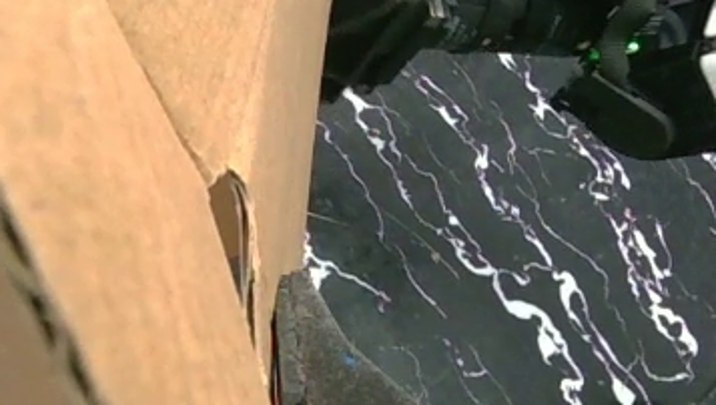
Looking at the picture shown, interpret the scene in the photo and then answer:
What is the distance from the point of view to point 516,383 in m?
0.54

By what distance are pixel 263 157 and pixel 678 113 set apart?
37.2 cm

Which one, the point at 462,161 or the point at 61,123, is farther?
the point at 462,161

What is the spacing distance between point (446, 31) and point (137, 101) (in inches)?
13.67

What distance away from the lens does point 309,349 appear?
10.3 cm

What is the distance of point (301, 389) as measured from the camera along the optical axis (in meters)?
0.09

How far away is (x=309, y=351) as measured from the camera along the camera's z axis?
0.10 m

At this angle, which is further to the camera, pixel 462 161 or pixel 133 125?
pixel 462 161

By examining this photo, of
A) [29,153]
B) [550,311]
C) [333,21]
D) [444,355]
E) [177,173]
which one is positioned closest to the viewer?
[29,153]

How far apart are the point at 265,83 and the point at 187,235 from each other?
34 mm

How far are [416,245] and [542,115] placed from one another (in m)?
0.17

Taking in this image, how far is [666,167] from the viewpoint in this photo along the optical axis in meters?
0.70

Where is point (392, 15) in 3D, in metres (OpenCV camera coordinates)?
(0.014, -0.082, 0.380)

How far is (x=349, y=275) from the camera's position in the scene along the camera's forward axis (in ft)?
1.68

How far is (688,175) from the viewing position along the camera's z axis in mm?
706

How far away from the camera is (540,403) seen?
54.0 cm

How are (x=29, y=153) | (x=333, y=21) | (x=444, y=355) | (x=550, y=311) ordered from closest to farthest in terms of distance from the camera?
(x=29, y=153) < (x=333, y=21) < (x=444, y=355) < (x=550, y=311)

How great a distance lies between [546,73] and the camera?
26.54 inches

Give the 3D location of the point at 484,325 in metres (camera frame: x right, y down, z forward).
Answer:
(0.076, 0.075, 0.544)

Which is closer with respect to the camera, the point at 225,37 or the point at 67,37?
the point at 67,37

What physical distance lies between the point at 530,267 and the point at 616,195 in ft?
0.38

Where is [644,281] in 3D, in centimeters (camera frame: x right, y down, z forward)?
(19.9, 5.5, 62.9)

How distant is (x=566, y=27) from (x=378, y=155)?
0.526ft
